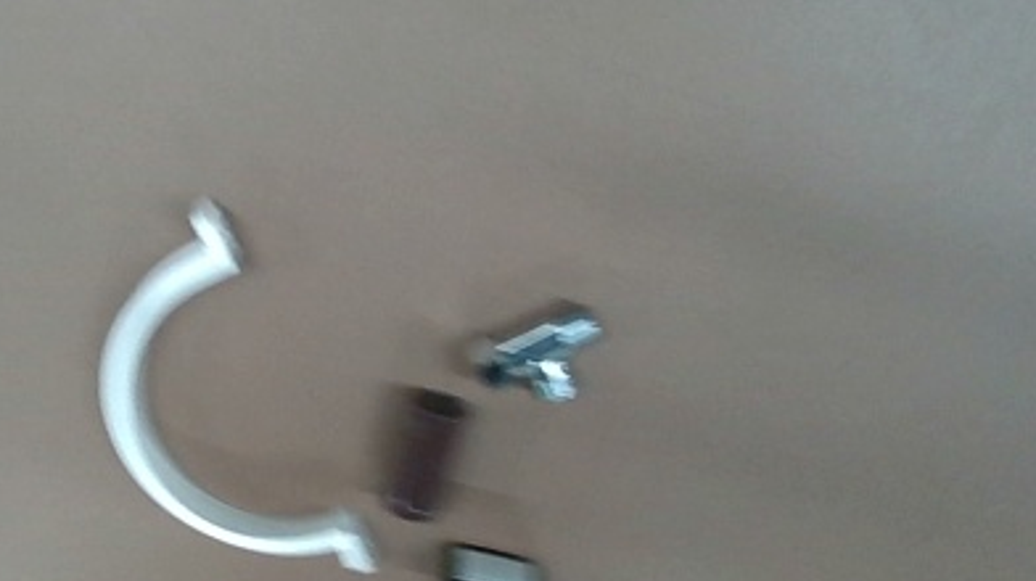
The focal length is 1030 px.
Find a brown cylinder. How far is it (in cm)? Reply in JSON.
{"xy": [429, 423], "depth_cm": 49.9}
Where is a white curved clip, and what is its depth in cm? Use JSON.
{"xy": [202, 265], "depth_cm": 47.3}
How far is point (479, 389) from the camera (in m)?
0.513
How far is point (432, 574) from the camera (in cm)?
55.6
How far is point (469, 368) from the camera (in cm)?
50.9
